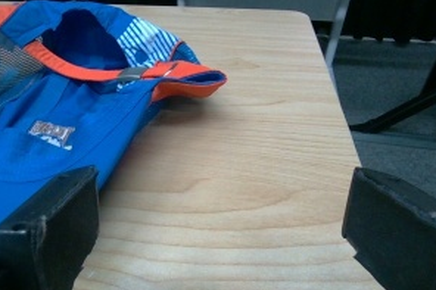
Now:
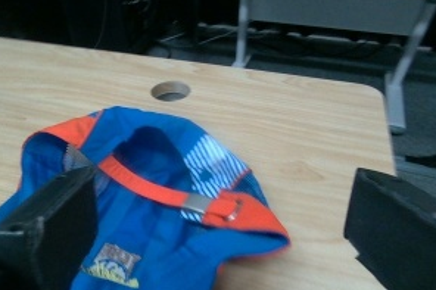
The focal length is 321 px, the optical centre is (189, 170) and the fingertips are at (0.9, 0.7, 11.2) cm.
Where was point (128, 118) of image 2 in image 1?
[55, 7]
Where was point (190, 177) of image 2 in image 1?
[125, 61]
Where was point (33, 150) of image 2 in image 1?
out of view
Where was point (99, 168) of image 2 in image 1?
[25, 52]
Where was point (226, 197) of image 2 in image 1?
[161, 65]
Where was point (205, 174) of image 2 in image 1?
[139, 53]
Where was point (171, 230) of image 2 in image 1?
[108, 105]
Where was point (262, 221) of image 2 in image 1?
[197, 69]
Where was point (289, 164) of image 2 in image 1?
[226, 60]
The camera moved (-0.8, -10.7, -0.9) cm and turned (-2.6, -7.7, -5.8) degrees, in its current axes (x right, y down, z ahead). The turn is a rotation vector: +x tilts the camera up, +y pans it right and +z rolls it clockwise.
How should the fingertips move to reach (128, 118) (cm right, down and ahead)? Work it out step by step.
Same point in image 1: (55, 7)
Lens distortion: small
With the camera's turn undone = (55, 7) rotated by (2.6, 7.7, 5.8) degrees = (118, -15)
Parallax in y = -15 − 118 = -133 px
Pixels from centre = -15 − 170 = -185 px
Depth = (focal length × move down − pixels from centre × move ahead) ÷ parallax = (321 × (-10.7) − (-185) × (-0.9)) ÷ (-133) = (-3434.7 − 166.5) ÷ (-133) = -3601.2 ÷ (-133) = 27.1 cm
Right of the camera = (x − centre x) × depth ÷ focal length = (128 − 189) × 27.1 ÷ 321 = -5.1 cm
Down from the camera = (y − centre y) × depth ÷ focal length = (118 − 170) × 27.1 ÷ 321 = -4.4 cm
From the fingertips = (right, down, depth) − fingertips = (-5.1, -4.4, 27.1) − (0.9, 0.7, 11.2) = (-6.0, -5.1, 15.9) cm
Would closing now pinch that exact spot? no
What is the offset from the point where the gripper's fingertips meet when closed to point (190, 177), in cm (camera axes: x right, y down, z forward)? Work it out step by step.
Same point in image 1: (125, 61)
Lens distortion: small
With the camera's turn undone = (125, 61) rotated by (2.6, 7.7, 5.8) degrees = (180, 43)
Parallax in y = 43 − 177 = -134 px
Pixels from centre = 43 − 170 = -127 px
Depth = (focal length × move down − pixels from centre × move ahead) ÷ parallax = (321 × (-10.7) − (-127) × (-0.9)) ÷ (-134) = (-3434.7 − 114.3) ÷ (-134) = -3549 ÷ (-134) = 26.5 cm
Right of the camera = (x − centre x) × depth ÷ focal length = (190 − 189) × 26.5 ÷ 321 = 0.1 cm
Down from the camera = (y − centre y) × depth ÷ focal length = (177 − 170) × 26.5 ÷ 321 = 0.6 cm
From the fingertips = (right, down, depth) − fingertips = (0.1, 0.6, 26.5) − (0.9, 0.7, 11.2) = (-0.8, -0.1, 15.3) cm
Would closing now pinch that exact spot? no
